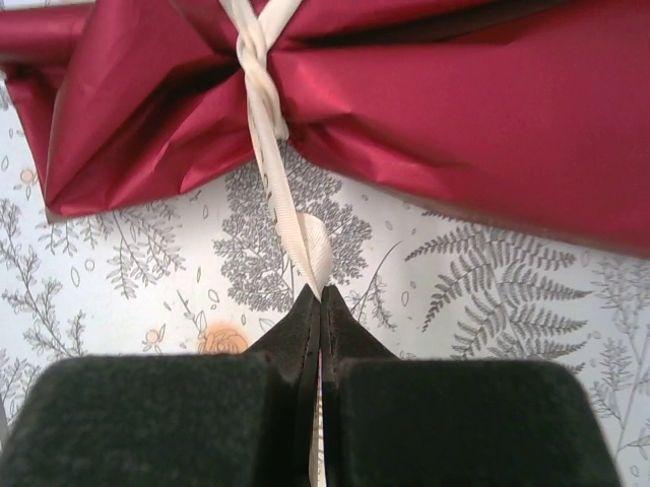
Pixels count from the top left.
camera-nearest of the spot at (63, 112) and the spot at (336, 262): the spot at (63, 112)
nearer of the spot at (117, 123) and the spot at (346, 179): the spot at (117, 123)
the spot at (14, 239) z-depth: 9.1 inches
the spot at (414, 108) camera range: 6.6 inches
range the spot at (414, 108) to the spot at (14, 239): 9.3 inches
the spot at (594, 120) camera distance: 6.8 inches
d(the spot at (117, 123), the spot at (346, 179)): 4.7 inches
